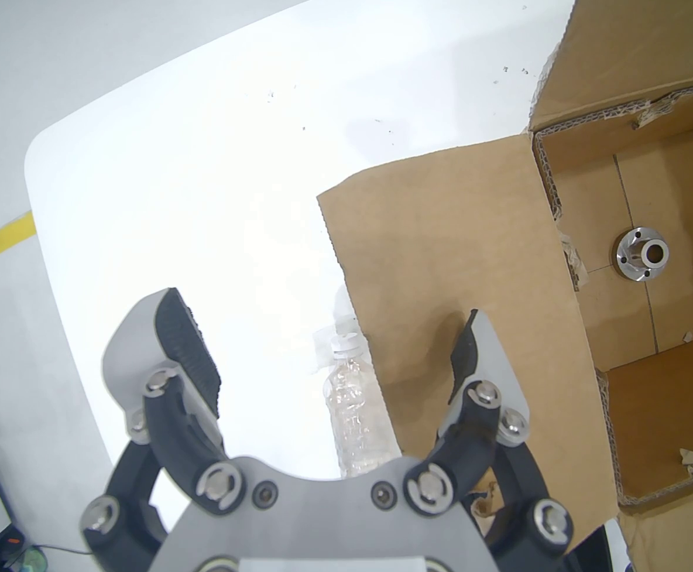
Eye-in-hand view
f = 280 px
Q: I need to know which is nearer the camera, point [322, 27] or point [375, 332]. Use a full sentence.
A: For point [322, 27] versus point [375, 332], closer to the camera is point [375, 332].
Q: Estimate how far from the lens point [189, 127] is. [cm] A rough figure will do. Use a full sentence.
A: Point [189, 127] is at a depth of 32 centimeters.
Q: So how far is point [375, 332] from point [189, 127], in cm? A rough figure will do. Use a full sentence.
A: The distance from point [375, 332] to point [189, 127] is 35 centimeters.
Q: Which is closer to the camera if you compare point [523, 215] and point [89, 250]? Use a full sentence.
A: Checking point [523, 215] against point [89, 250], the one with less depth is point [523, 215].
Q: distance camera point [68, 323]
[cm] A rough figure will do. Use a full sentence.
A: Measured from the camera, point [68, 323] is 34 centimeters away.
Q: Depth reading at point [224, 422], in cm? A rough figure will do. Use a full sentence.
A: Measured from the camera, point [224, 422] is 33 centimeters away.
